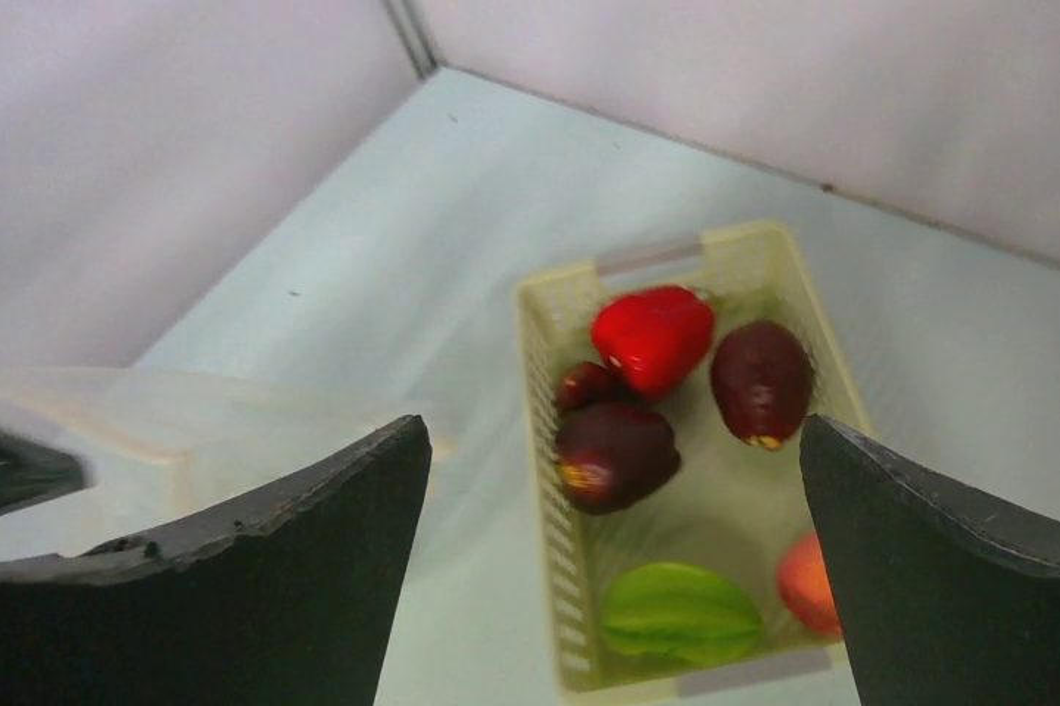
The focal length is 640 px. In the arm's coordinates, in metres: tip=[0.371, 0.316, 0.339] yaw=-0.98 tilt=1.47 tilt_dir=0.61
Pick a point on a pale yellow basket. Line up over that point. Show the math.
Pale yellow basket: at (726, 515)
Going straight down, the gripper lands at: (692, 630)
Gap right in the image ≈ 0.025 m
Gap up in the image ≈ 0.083 m
Image right, in the arm's axes = (cos(yaw), sin(yaw)) = (cos(-0.98), sin(-0.98)) = (0.557, -0.830)
Image up, in the arm's axes = (-sin(yaw), cos(yaw)) = (0.830, 0.557)
Move = gap right · image right + gap up · image up = 0.025 · (0.557, -0.830) + 0.083 · (0.830, 0.557) = (0.083, 0.025) m
Goal = tip + move = (0.371, 0.316) + (0.083, 0.025) = (0.454, 0.341) m
Distance to move = √(0.083² + 0.025²) = 0.087 m
Already lined up (within 0.02 m)? 0.087 ≥ 0.02, so no
